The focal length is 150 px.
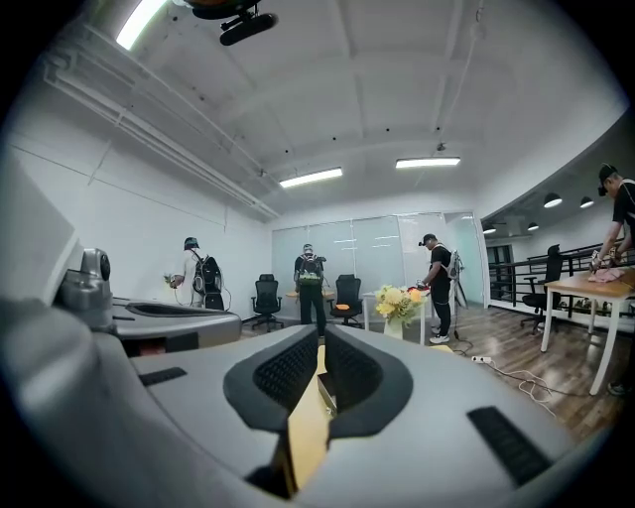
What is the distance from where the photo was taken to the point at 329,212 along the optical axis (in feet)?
12.347

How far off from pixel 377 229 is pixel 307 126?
8.648 ft

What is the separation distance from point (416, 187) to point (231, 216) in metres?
4.472

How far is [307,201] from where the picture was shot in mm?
3976

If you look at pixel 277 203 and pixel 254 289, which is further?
pixel 277 203

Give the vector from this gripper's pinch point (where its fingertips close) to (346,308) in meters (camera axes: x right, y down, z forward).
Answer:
(0.480, 0.986, 2.631)

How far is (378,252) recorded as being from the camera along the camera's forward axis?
3.294 metres

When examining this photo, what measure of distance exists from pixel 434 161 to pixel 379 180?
160.2 cm

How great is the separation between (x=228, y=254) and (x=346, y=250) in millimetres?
2620

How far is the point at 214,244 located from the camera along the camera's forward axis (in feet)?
8.451

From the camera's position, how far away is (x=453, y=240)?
9.586 ft

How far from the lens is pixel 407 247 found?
10.272 feet

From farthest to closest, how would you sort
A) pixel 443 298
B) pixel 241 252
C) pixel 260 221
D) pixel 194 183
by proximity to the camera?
pixel 260 221 → pixel 241 252 → pixel 194 183 → pixel 443 298

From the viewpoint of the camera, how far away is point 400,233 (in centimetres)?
322.1

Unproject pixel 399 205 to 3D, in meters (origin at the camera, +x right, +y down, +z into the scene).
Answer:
(1.873, -1.147, 3.322)

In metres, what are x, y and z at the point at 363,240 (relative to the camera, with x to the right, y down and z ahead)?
(0.974, -0.295, 3.426)

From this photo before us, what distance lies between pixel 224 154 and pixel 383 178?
3714 mm

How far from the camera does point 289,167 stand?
3.060 m

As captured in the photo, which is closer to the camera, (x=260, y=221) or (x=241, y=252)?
(x=241, y=252)

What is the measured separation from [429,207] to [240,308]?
16.289ft

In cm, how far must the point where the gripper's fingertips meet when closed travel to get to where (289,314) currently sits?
387.6

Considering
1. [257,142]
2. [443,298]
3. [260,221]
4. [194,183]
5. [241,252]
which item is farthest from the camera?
[260,221]

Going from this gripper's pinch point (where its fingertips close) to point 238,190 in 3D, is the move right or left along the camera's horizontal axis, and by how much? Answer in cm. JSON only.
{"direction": "left", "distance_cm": 162.7}

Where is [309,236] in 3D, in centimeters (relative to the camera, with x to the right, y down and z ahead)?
(-32.2, -42.4, 379.9)

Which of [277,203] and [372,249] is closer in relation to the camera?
[372,249]

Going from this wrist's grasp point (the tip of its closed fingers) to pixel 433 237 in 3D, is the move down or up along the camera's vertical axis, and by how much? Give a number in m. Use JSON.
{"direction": "up", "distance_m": 0.292}

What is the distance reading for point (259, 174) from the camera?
241.1 cm
